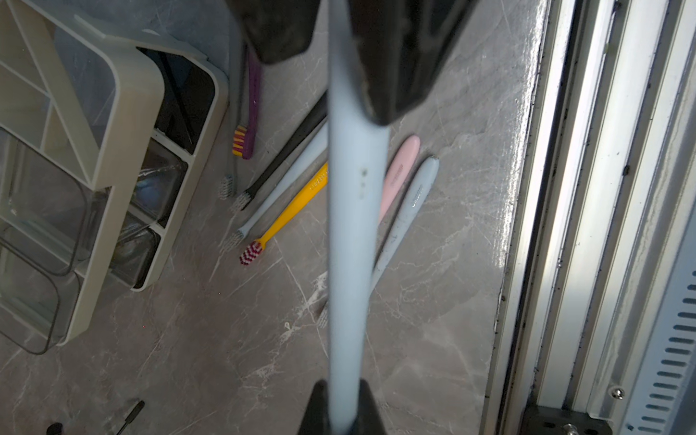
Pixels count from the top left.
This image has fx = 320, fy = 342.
Q1. Depth of the point at x=331, y=339 from the viewer? Roughly is fine. Answer in a sentence.
A1. The z-distance from the camera to the point at x=331, y=339 is 7 cm.

Q2. Depth of the pale blue toothbrush at x=354, y=230 from the viewer? Roughly is fine. Answer in a sentence.
A2. The z-distance from the camera to the pale blue toothbrush at x=354, y=230 is 6 cm.

Q3. Depth of the point at x=482, y=130 from the viewer? Roughly is fine. Answer in a sentence.
A3. The z-distance from the camera to the point at x=482, y=130 is 25 cm.

Q4. Depth of the white toothbrush holder at x=131, y=95 from the viewer? Roughly is fine. Answer in a sentence.
A4. The z-distance from the camera to the white toothbrush holder at x=131, y=95 is 18 cm.

Q5. Depth of the point at x=462, y=105 from the viewer? Roughly is fine. Answer in a sentence.
A5. The z-distance from the camera to the point at x=462, y=105 is 24 cm.

Q6. Depth of the point at x=425, y=363 from the viewer? Roughly is fine. Answer in a sentence.
A6. The z-distance from the camera to the point at x=425, y=363 is 32 cm.

Q7. Checking: how far is the point at x=649, y=239 from the pale blue toothbrush at x=354, y=230? Roughly is fine. Answer in a sentence.
A7. The vector from the point at x=649, y=239 to the pale blue toothbrush at x=354, y=230 has a length of 29 cm.

